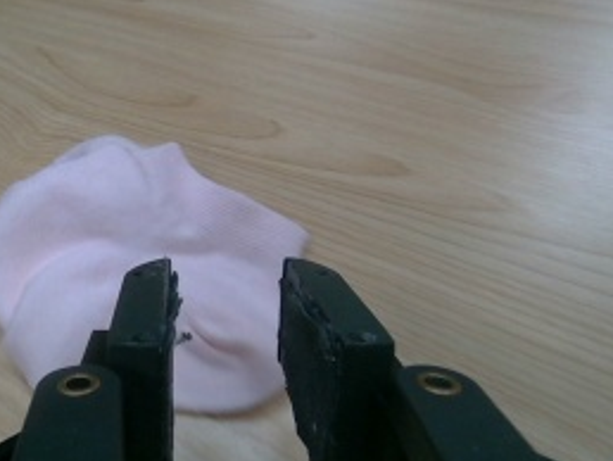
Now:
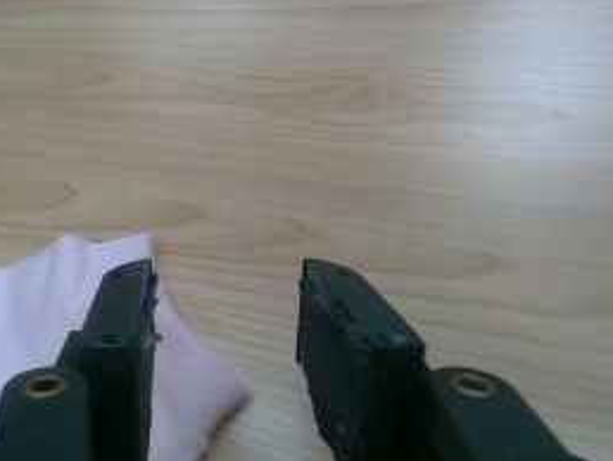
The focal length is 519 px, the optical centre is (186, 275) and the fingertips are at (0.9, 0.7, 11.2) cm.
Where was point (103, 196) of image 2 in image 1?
[311, 138]
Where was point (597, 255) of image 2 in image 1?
out of view
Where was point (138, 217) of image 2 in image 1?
[347, 163]
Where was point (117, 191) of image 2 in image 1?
[325, 137]
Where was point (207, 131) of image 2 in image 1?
[412, 102]
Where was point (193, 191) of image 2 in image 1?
[399, 150]
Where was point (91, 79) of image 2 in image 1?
[294, 34]
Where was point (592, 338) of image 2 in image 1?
out of view
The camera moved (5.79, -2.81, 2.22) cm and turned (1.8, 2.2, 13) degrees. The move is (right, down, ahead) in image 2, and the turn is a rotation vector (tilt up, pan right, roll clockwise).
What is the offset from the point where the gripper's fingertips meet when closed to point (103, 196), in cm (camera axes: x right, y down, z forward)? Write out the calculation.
Match in image 1: (311, 138)
Lens distortion: small
Without the rotation = (311, 138) rotated by (-1.8, -2.2, -13) degrees = (258, 134)
Disparity in x = 258 - 103 = 155 px
Pixels from centre = 258 - 186 = 72 px
Depth = (focal length · move right - pixels from centre · move ahead) / disparity = (519 · 5.79 - 72 · 2.22) / 155 = (3005.01 - 159.84) / 155 = 2845.17 / 155 = 18.4 cm
Right of the camera = (x - centre x) · depth / focal length = (103 - 186) · 18.4 / 519 = -2.9 cm
Down from the camera = (y - centre y) · depth / focal length = (196 - 275) · 18.4 / 519 = -2.8 cm
Offset = (right, down, depth) - fingertips = (-2.9, -2.8, 18.4) - (0.9, 0.7, 11.2) = (-3.8, -3.5, 7.2) cm
Between the fingers? no
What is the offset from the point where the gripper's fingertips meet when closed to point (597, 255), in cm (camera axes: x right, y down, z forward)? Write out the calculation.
Match in image 1: out of view, so can't triangulate
Depth ≈ 12.8 cm
Right of the camera ≈ 10.3 cm
Down from the camera ≈ -0.5 cm
Offset = (right, down, depth) - fingertips = (10.3, -0.5, 12.8) - (0.9, 0.7, 11.2) = (9.4, -1.2, 1.6) cm
Between the fingers? no
